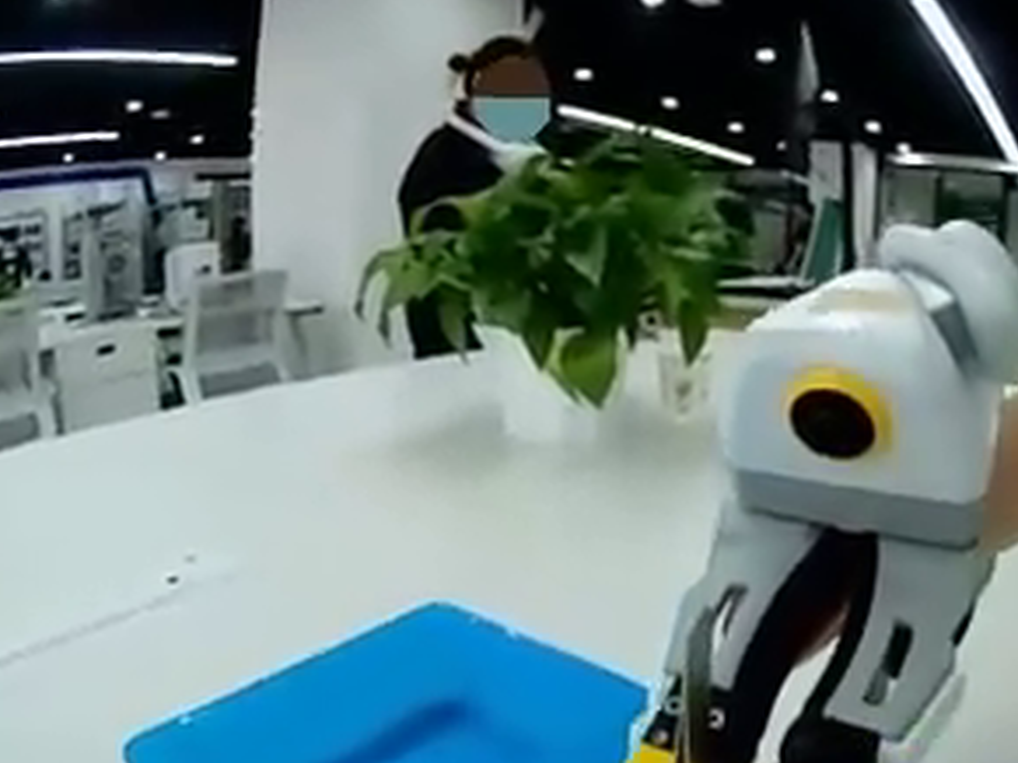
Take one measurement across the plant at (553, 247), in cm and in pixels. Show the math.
True size ≈ 28.3 cm
Opposite edges: (459, 214), (720, 307)
Apparent size = sqrt((720 - 459)^2 + (307 - 214)^2) = 277 px
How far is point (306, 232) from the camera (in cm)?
312.9
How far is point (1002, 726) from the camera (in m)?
0.324
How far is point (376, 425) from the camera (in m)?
0.883
